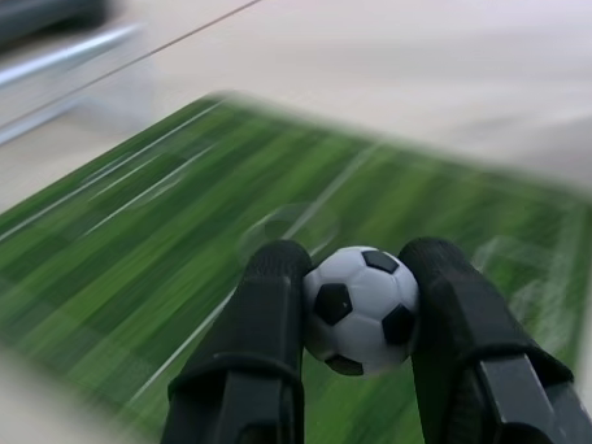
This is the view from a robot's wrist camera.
[request] What distance separates the soccer ball seen at 358,309 from point 299,169?
[reply] Roughly 191 millimetres in a straight line.
[request] Between the soccer ball seen at 358,309 and point 299,169, what's closest to the camera?
[reply] The soccer ball seen at 358,309 sits closer.
[request] Could you estimate how far point 49,129 is from the camera?
[reply] Depth: 314 millimetres.
[request] Along the viewing direction, how far away is point 571,312?
[reply] 175 millimetres or so.
[request] Estimate the real-world distance between point 49,129 and point 360,291.
[reply] approx 291 millimetres
[request] By what amount is point 95,170 deeper than point 464,291?
[reply] Close to 198 millimetres.
